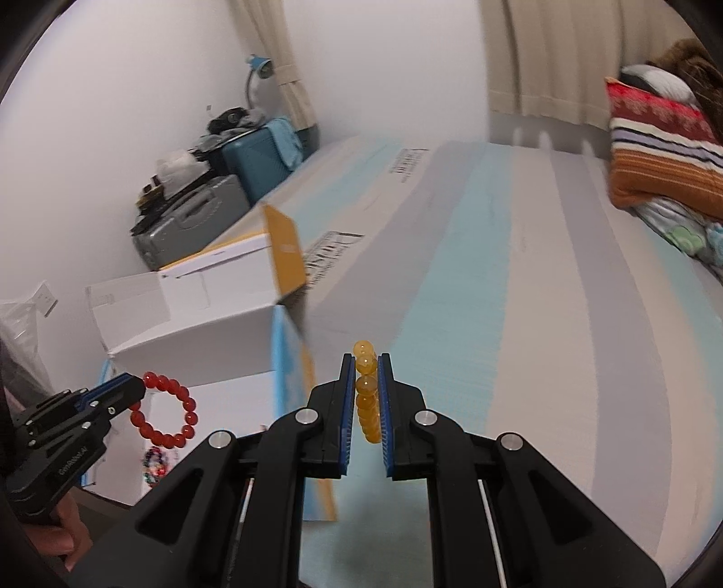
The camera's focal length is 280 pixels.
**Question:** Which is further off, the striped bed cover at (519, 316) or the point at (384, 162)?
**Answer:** the point at (384, 162)

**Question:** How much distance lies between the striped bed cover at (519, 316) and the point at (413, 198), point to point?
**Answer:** 18.8 in

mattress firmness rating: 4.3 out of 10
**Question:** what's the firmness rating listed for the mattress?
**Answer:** the mattress is rated 4.3 out of 10 for firmness.

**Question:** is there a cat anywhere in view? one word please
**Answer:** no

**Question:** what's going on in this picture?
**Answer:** a black gripper holds a yellow beaded bracelet over a bed with striped covers, while another gripper at the left holds a red beaded bracelet by an open box.

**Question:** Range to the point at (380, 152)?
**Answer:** 39.7 in

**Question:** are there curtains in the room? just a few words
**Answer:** yes, beige ones

